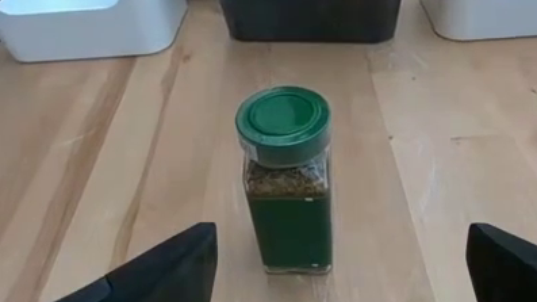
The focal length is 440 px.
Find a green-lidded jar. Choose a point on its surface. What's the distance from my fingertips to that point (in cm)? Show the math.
Where the fingertips would meet: at (343, 240), depth ≈ 10.9 cm
Green-lidded jar: at (282, 117), depth ≈ 20.3 cm
Forward = object depth - fingertip depth = 20.3 - 10.9 = 9.4 cm
Right of the fingertips ≈ -1.9 cm
Down from the fingertips ≈ -4.1 cm
Distance = √(forward² + right² + down²) = √(9.4² + (-1.9)² + (-4.1)²) = 10.4 cm
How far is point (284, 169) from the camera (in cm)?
20.5
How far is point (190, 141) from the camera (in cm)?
36.0
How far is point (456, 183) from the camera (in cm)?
30.6
